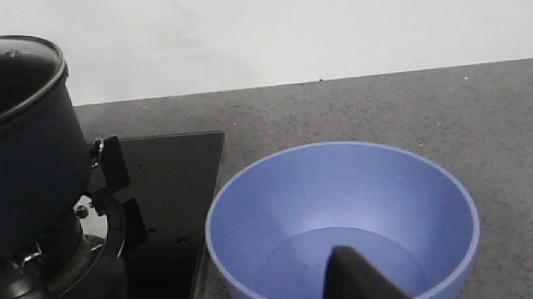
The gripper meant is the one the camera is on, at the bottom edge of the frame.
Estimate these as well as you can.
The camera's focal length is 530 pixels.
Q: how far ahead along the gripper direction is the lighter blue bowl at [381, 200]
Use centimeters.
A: ~22.6 centimeters
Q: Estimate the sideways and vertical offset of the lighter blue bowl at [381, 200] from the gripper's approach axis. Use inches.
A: right by 4.2 inches, down by 3.6 inches
